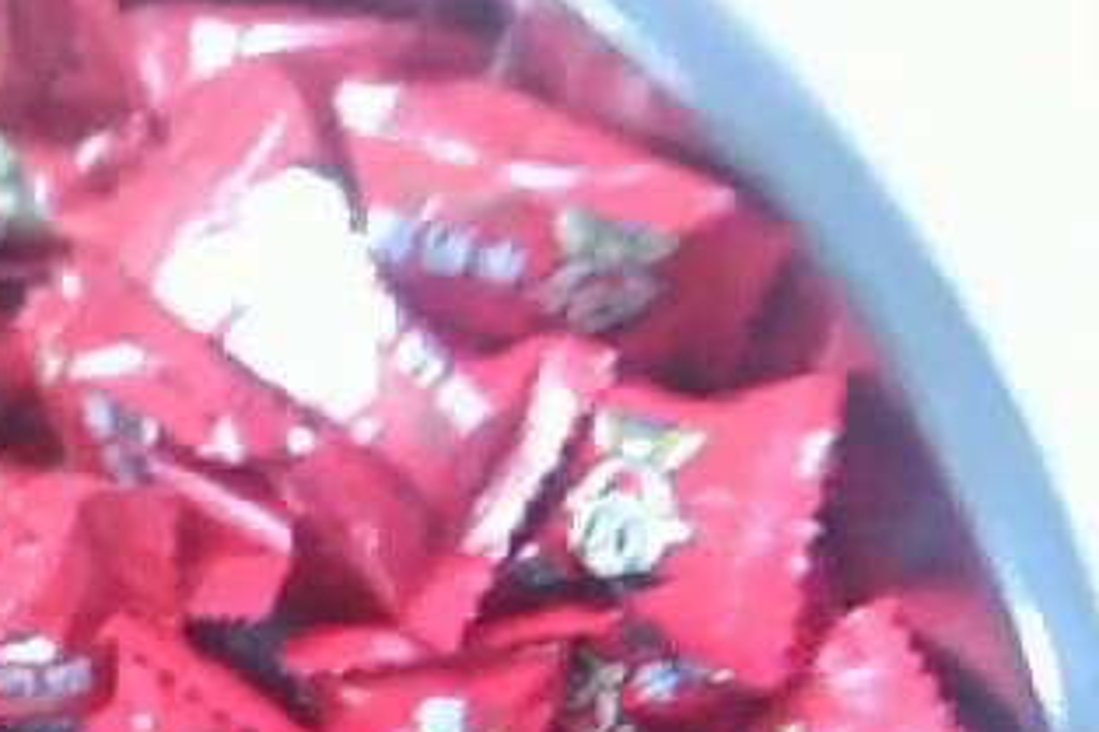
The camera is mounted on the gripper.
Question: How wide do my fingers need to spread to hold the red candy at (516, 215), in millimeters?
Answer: 21 mm

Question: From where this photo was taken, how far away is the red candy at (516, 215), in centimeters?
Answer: 14.5 cm

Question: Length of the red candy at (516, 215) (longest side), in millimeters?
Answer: 38 mm

